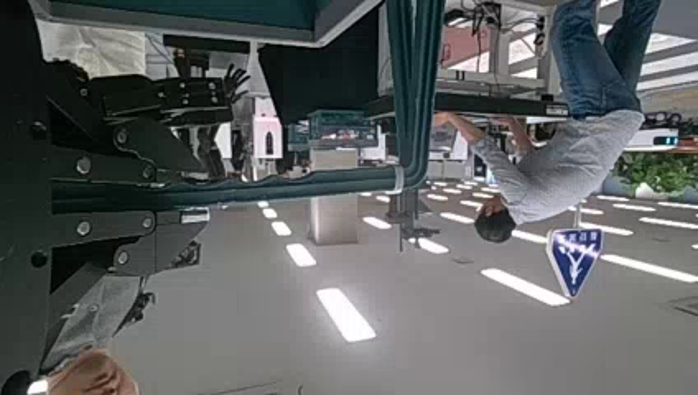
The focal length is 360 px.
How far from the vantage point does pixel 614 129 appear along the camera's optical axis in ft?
5.09

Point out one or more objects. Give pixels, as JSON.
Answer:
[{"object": "crate", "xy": [336, 127]}]

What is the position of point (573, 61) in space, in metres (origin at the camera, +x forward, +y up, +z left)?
(1.588, 0.629, -0.997)

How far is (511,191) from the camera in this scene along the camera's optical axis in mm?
1653

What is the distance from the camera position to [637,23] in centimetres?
172.2

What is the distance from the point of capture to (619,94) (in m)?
1.56

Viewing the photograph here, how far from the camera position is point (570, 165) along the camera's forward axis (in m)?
1.61

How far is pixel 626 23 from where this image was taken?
5.717ft

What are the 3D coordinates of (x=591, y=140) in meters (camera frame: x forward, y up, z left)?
(1.577, 0.272, -1.070)

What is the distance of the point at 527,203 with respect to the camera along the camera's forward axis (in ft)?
5.49

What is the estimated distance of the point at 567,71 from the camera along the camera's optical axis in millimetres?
1619
